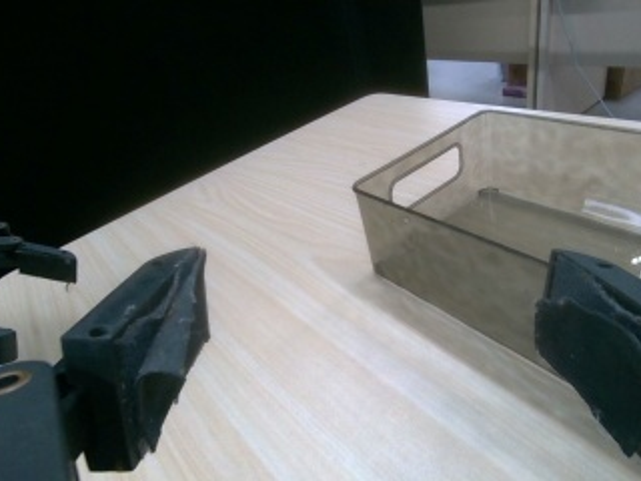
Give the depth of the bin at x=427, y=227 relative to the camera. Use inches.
Around 9.9 in.

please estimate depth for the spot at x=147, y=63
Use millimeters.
It's 1155 mm away.

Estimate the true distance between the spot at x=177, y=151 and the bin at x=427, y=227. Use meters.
roughly 1.163 m

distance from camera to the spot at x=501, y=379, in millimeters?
Close to 240 mm.

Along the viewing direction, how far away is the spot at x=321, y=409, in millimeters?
The spot at x=321, y=409 sits about 254 mm away.

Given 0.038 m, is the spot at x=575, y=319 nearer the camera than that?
No.

